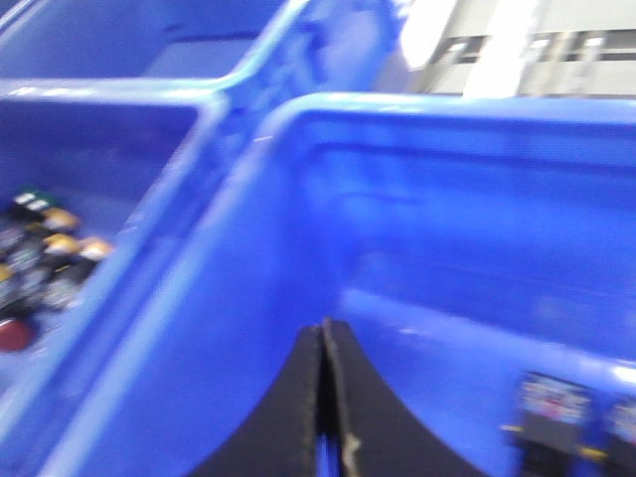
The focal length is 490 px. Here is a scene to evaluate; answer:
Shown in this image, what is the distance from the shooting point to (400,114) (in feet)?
0.91

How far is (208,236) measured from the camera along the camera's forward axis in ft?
0.89

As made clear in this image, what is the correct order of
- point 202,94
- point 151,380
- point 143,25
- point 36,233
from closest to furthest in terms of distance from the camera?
1. point 151,380
2. point 202,94
3. point 36,233
4. point 143,25

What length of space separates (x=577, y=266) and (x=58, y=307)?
17.15 inches

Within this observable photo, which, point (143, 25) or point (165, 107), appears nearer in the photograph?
point (165, 107)

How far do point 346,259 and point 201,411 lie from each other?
170 millimetres

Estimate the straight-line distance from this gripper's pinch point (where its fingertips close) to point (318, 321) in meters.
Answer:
0.26

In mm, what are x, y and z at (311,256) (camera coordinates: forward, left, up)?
(353, 2, -21)

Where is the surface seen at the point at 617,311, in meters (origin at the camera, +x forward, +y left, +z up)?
(0.325, -0.199, -0.055)

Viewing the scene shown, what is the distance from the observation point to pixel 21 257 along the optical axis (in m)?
0.53

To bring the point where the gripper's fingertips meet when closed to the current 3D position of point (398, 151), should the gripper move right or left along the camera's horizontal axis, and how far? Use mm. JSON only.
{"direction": "right", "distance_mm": 49}

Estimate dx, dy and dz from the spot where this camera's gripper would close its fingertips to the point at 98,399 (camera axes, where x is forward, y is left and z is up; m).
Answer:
(0.114, 0.104, -0.049)

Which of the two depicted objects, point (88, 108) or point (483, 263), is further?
point (88, 108)

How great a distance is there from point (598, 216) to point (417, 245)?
0.439ft

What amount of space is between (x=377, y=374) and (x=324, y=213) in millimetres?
272

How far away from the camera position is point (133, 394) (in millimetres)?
235

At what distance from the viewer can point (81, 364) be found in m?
0.27

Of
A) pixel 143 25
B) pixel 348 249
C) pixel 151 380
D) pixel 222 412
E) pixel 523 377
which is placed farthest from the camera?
pixel 143 25

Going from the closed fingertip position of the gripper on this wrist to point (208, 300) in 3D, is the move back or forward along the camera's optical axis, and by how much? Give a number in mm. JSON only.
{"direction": "forward", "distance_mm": 153}

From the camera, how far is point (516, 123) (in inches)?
9.73

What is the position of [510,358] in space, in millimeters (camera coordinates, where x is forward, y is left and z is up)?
(332, -132, -88)

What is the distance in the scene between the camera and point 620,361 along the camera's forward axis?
0.31m

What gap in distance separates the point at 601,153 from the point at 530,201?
0.05 m

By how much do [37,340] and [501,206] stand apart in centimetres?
44.9

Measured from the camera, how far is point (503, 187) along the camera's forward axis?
0.945ft

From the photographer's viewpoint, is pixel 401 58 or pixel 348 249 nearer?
pixel 348 249

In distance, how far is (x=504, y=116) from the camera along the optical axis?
0.25m
